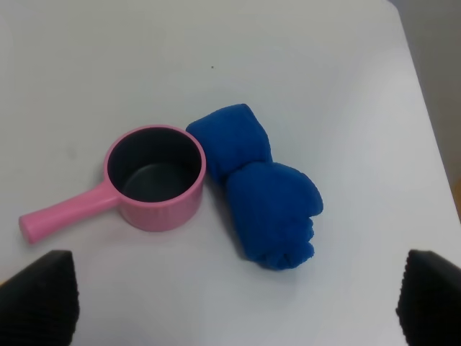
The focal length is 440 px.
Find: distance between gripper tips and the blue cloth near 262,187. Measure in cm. Around 24.0 cm.
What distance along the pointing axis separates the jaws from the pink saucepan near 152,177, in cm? Around 29.0 cm.
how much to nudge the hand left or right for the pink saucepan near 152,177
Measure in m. 0.070 m to the left.
